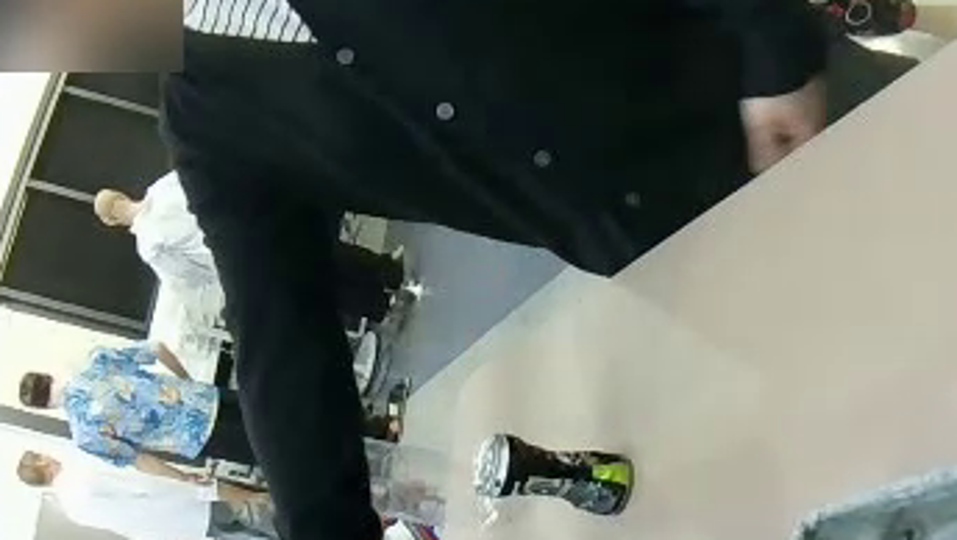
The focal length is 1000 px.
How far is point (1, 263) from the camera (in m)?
4.95
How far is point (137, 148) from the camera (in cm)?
510.9
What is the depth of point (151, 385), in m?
3.93
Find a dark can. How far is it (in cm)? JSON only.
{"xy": [591, 480], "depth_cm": 84.1}
